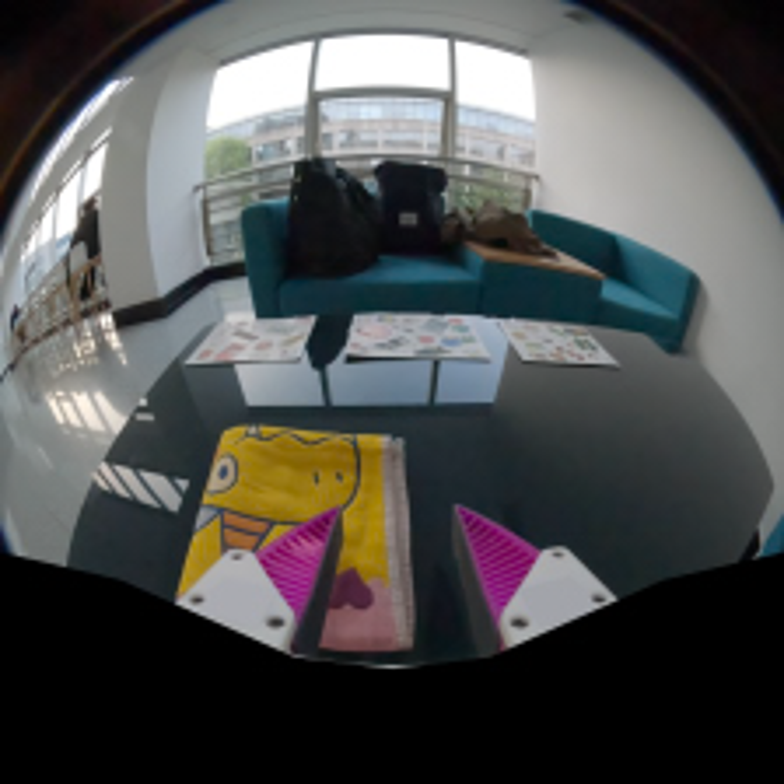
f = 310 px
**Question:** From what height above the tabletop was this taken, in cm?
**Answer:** 22.3

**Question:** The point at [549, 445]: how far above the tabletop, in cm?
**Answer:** 0.0

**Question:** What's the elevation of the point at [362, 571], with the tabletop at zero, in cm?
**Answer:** 2.6

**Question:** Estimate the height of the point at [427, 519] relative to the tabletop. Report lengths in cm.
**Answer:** 0.0

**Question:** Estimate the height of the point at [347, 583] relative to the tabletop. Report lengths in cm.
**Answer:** 2.7

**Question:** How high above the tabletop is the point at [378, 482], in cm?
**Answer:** 2.4

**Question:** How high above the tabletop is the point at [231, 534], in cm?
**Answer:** 3.4

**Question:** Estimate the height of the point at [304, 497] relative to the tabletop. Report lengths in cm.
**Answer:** 2.8

